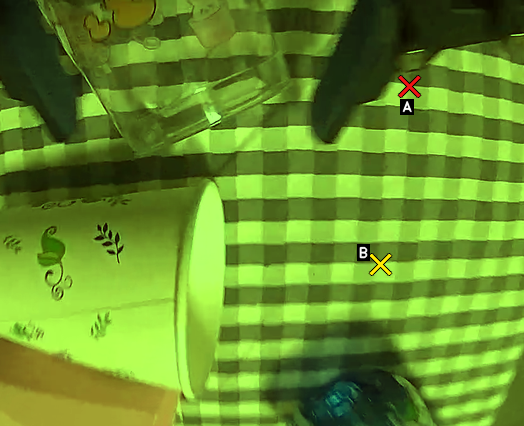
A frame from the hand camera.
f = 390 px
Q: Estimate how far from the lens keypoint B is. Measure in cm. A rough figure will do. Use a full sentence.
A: Keypoint B lies at roughly 17 cm from the camera.
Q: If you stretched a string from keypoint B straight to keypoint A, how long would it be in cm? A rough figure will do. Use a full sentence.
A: A straight line from keypoint B to keypoint A would be 8 cm long.
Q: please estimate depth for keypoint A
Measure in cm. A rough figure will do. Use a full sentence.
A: The camera depth at keypoint A is 15 cm.
